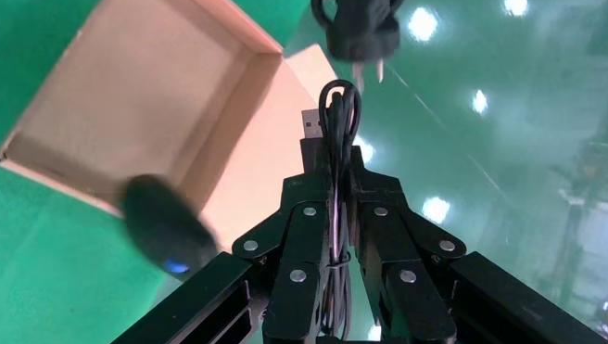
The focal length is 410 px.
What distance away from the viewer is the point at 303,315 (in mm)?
78

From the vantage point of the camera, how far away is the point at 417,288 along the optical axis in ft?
0.278

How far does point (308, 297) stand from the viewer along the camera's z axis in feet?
0.272

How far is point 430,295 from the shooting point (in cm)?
8.2

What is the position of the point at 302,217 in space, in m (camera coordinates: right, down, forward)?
(0.000, 0.013, 0.114)

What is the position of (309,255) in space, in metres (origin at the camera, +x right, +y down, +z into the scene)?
(0.001, 0.020, 0.096)

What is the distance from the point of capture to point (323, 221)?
11.2 centimetres

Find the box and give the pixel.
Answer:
(133, 108)

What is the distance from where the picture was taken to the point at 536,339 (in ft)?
0.248

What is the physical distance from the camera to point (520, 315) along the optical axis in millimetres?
79

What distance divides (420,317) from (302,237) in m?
0.036

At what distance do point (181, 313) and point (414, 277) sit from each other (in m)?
0.049

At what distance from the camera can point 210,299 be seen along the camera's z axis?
8.5cm
